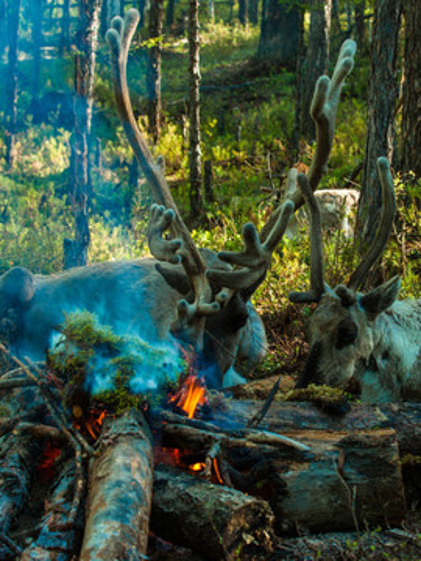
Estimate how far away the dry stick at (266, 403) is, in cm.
422.7
